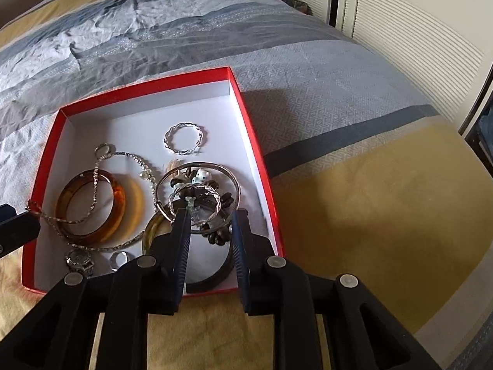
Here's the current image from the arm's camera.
* **line length the watch near (x=79, y=261) to the jewelry near (x=174, y=129) (mm):** 157
* **more distant: the watch or the jewelry near (x=174, y=129):** jewelry
* **width (the jewelry near (x=174, y=129)) (mm):** 40
